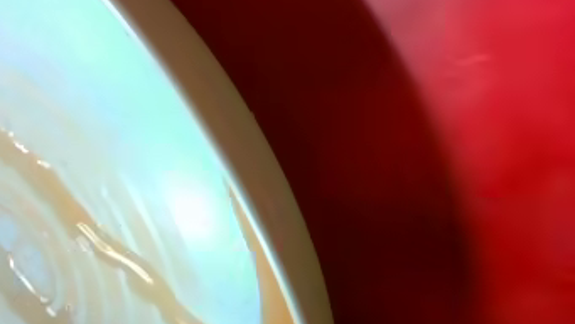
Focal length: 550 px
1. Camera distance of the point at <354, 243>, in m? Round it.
0.09 metres
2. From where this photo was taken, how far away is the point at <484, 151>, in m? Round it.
0.07 metres
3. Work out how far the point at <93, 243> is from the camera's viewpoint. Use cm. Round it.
12 centimetres
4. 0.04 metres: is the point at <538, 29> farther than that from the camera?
Yes
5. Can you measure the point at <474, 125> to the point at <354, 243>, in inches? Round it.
1 inch
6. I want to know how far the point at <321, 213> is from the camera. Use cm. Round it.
9 centimetres
